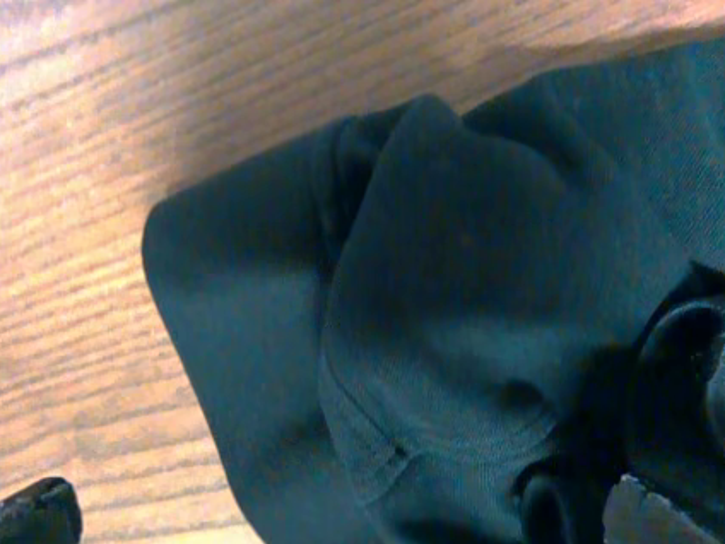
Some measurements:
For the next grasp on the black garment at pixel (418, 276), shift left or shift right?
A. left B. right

B. right

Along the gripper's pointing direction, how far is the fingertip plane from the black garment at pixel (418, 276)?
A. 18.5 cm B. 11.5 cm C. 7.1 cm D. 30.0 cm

C. 7.1 cm

